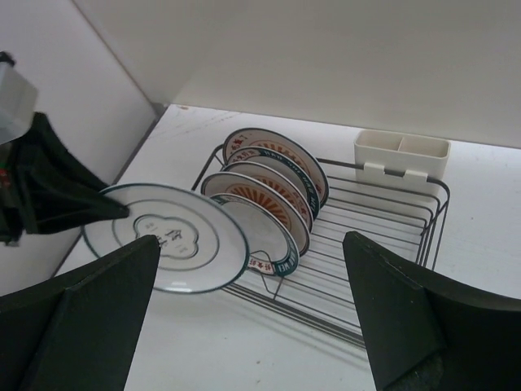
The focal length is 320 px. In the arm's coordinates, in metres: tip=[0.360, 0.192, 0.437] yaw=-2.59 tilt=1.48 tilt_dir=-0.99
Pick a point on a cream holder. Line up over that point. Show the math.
Cream holder: pixel (401, 155)
Going straight down, the gripper lands at: (343, 359)
Error right in the picture ≈ 0.128 m
Error up in the picture ≈ 0.229 m
Picture right, in the arm's axes = (cos(yaw), sin(yaw)) = (cos(-2.59), sin(-2.59)) = (-0.852, -0.524)
Picture up, in the arm's axes = (-sin(yaw), cos(yaw)) = (0.524, -0.852)
Move = error right × picture right + error up × picture up = 0.128 × (-0.852, -0.524) + 0.229 × (0.524, -0.852) = (0.011, -0.262) m
New position = tip + move = (0.360, 0.192) + (0.011, -0.262) = (0.371, -0.070) m
Length of the move = √(0.011² + (-0.262)²) = 0.262 m
Already lined up (within 0.02 m)? 0.262 ≥ 0.02, so no
